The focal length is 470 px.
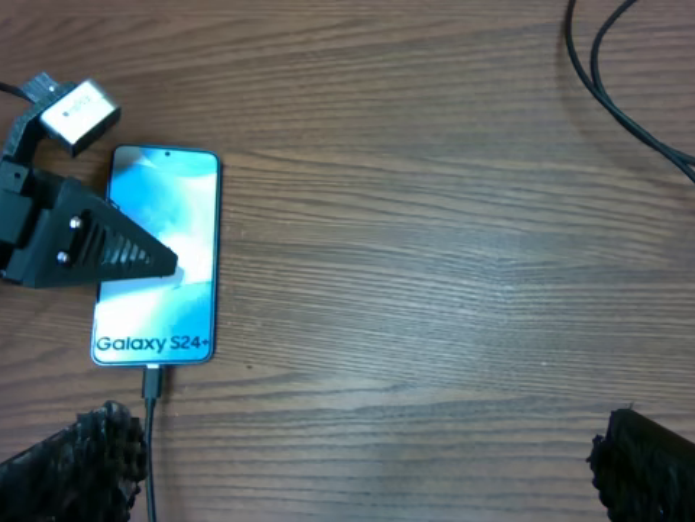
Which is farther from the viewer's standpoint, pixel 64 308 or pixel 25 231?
pixel 64 308

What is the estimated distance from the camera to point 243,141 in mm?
374

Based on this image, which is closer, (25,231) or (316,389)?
(25,231)

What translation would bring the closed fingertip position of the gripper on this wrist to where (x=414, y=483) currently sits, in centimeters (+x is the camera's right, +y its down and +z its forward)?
(3.7, 10.8, 20.3)

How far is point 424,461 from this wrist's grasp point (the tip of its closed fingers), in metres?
0.23

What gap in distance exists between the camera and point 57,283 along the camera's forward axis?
28.2 cm

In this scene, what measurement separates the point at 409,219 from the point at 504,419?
0.15 metres

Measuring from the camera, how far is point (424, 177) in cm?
34.2

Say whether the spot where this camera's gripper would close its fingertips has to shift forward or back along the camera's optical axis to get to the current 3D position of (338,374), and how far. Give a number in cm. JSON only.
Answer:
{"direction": "forward", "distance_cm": 22.7}

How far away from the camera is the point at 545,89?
13.43 inches

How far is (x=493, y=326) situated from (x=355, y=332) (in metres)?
0.09

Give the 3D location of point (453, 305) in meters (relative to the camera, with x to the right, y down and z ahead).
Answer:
(0.073, 0.030, 0.318)

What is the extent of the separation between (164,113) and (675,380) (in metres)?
0.42

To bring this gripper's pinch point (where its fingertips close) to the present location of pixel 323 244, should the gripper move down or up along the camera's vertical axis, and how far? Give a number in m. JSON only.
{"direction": "up", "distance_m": 0.046}

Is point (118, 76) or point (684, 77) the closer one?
point (684, 77)

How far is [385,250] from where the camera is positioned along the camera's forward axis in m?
0.34

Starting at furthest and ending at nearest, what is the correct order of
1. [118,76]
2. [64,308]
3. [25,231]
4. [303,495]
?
[118,76], [64,308], [303,495], [25,231]

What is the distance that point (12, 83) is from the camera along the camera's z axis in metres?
0.43

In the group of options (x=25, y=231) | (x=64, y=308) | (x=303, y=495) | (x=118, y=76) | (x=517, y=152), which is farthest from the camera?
(x=118, y=76)

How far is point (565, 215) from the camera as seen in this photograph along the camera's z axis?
31.8cm

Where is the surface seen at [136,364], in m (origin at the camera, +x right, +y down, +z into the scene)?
(-0.144, 0.071, 0.332)

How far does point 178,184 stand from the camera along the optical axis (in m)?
0.36

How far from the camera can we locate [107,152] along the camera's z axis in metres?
0.39

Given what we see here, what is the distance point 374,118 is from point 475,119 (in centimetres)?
7.7

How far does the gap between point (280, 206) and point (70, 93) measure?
0.15 m

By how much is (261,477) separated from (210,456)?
0.04 metres

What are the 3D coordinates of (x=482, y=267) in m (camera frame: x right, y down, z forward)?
(0.094, 0.005, 0.320)
